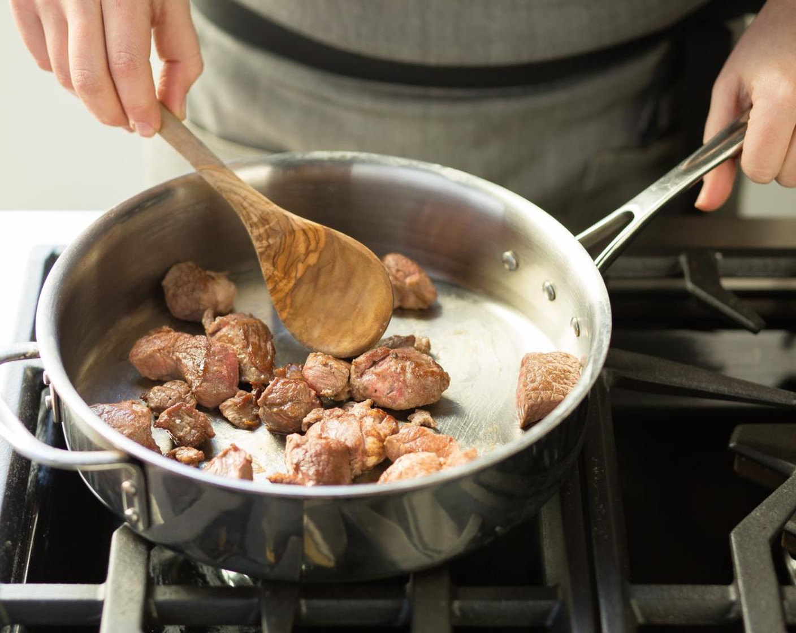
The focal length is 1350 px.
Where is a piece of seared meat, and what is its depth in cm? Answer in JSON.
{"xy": [189, 363], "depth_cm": 66.9}
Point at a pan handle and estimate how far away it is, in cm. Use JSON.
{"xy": [662, 193], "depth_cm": 67.1}
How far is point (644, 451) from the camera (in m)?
0.671
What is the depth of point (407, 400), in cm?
66.6
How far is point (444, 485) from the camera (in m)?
0.545
